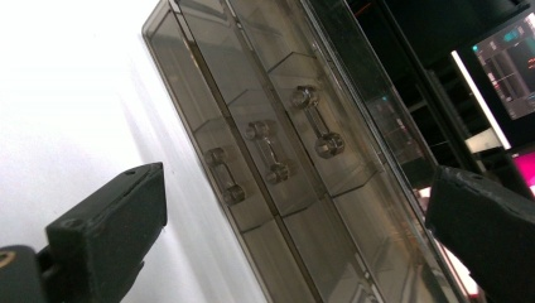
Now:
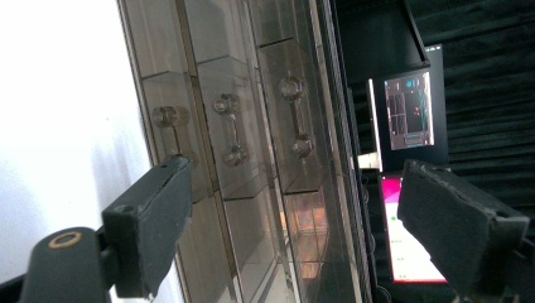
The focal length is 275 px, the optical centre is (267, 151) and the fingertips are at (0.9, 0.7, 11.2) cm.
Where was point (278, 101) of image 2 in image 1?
[298, 113]
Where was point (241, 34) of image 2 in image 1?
[253, 66]
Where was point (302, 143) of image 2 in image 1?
[328, 143]
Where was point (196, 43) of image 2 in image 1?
[221, 89]
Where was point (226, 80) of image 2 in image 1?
[253, 110]
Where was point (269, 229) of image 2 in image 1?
[339, 237]
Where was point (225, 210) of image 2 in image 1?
[287, 227]
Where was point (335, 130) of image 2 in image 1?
[357, 123]
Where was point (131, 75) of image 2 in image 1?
[185, 132]
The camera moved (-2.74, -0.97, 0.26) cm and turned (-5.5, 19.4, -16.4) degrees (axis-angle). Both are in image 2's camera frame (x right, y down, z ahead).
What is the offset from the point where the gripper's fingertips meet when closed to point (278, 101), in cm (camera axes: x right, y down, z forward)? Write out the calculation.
In image 1: (298, 113)
Lens distortion: small
Corrected for the turn = (298, 113) rotated by (5.5, -19.4, 16.4) degrees = (218, 82)
Shift in x = 218 - 278 = -60 px
Pixels from centre = 218 - 267 = -49 px
Depth = (focal length * move right - pixels from centre * move ahead) / shift = (275 * (-2.74) - (-49) * 0.26) / (-60) = (-753.5 - (-12.74)) / (-60) = -740.76 / (-60) = 12.3 cm
Right of the camera = (x - centre x) * depth / focal length = (278 - 267) * 12.3 / 275 = 0.5 cm
Down from the camera = (y - centre y) * depth / focal length = (101 - 151) * 12.3 / 275 = -2.2 cm
From the fingertips = (right, down, depth) - fingertips = (0.5, -2.2, 12.3) - (0.9, 0.7, 11.2) = (-0.4, -2.9, 1.1) cm
Between the fingers? no
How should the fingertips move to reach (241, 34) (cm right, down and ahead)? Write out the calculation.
In image 1: (253, 66)
Lens distortion: small
Corrected for the turn = (253, 66) rotated by (5.5, -19.4, 16.4) degrees = (185, 15)
Shift in x = 185 - 241 = -56 px
Pixels from centre = 185 - 267 = -82 px
Depth = (focal length * move right - pixels from centre * move ahead) / shift = (275 * (-2.74) - (-82) * 0.26) / (-56) = (-753.5 - (-21.32)) / (-56) = -732.18 / (-56) = 13.1 cm
Right of the camera = (x - centre x) * depth / focal length = (241 - 267) * 13.1 / 275 = -1.2 cm
Down from the camera = (y - centre y) * depth / focal length = (34 - 151) * 13.1 / 275 = -5.6 cm
From the fingertips = (right, down, depth) - fingertips = (-1.2, -5.6, 13.1) - (0.9, 0.7, 11.2) = (-2.1, -6.3, 1.9) cm
Between the fingers? no
